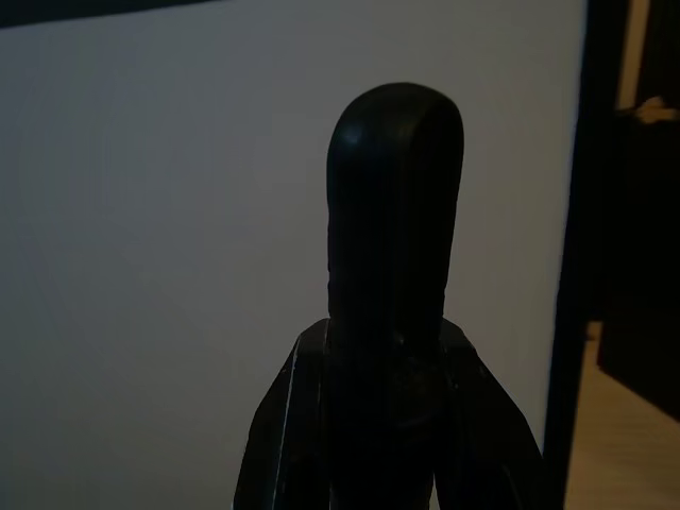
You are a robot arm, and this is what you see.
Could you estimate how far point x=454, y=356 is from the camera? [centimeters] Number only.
8.1
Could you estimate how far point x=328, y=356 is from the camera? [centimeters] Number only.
7.7
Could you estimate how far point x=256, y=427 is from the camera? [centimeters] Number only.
6.9
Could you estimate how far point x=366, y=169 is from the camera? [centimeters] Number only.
6.1
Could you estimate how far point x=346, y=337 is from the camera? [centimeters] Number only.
7.1
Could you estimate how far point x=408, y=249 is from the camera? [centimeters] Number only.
6.3
